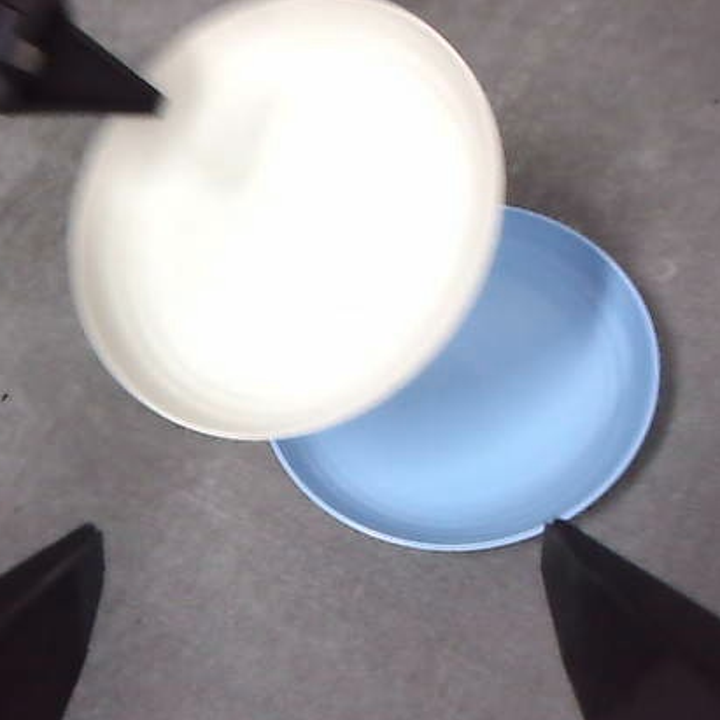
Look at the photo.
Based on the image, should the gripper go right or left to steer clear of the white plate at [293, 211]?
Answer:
Right
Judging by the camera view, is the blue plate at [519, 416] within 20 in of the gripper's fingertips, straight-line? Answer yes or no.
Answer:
Yes
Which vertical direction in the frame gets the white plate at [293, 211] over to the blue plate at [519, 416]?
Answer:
Down
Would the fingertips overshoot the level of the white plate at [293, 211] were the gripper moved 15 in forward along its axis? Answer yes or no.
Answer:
Yes
